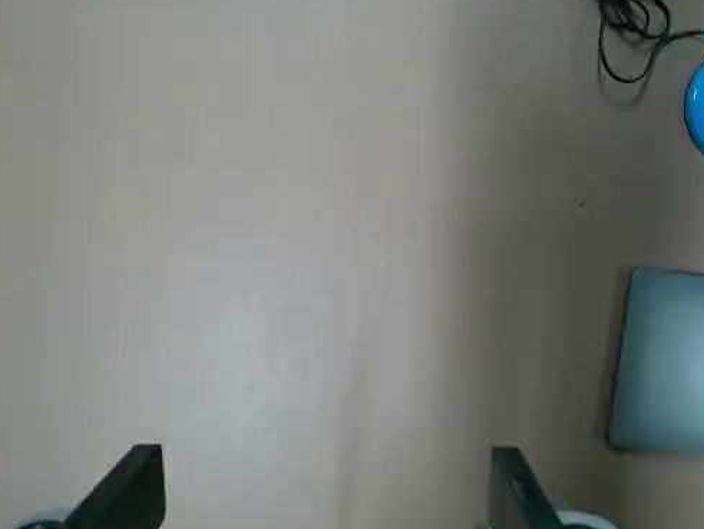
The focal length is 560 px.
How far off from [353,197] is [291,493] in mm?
366

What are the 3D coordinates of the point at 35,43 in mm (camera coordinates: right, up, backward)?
(-372, 260, -658)

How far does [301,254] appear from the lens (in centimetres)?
66.0

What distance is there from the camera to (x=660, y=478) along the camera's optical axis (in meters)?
0.659

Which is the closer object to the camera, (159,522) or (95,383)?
(159,522)

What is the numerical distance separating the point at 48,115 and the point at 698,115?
758 mm

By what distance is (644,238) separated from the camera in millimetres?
650

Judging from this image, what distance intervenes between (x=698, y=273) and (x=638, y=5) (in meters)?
0.321

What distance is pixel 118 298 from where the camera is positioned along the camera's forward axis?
66.7 cm

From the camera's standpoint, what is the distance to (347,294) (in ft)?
2.166

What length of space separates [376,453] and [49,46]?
619mm

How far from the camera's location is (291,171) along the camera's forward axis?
25.84 inches

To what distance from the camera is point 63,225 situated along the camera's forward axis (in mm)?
666

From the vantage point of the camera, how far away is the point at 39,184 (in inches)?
26.16

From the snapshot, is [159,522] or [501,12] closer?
[159,522]

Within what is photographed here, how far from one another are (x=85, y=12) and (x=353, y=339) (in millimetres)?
496

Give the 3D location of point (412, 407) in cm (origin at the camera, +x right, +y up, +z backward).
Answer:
(7.2, -17.2, -66.3)

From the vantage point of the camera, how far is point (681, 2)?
63.9 cm

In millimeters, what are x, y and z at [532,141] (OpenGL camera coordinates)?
(211, 144, -648)

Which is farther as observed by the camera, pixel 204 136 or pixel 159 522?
pixel 204 136

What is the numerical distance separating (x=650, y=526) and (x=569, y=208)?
401mm
